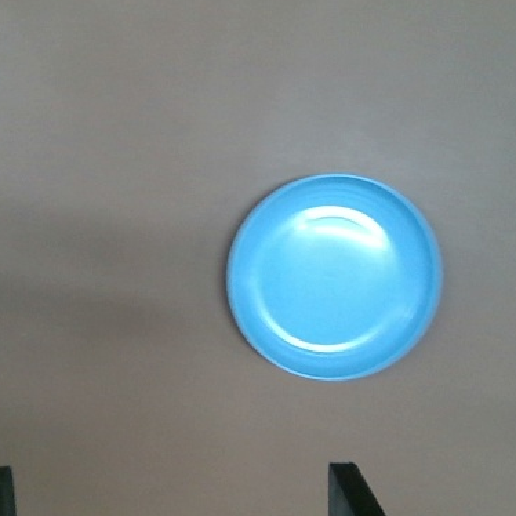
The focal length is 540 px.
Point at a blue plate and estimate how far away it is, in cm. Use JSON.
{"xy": [335, 261], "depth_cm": 51.8}
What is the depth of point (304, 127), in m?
0.506
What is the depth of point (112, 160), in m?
0.519
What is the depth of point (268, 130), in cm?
50.8
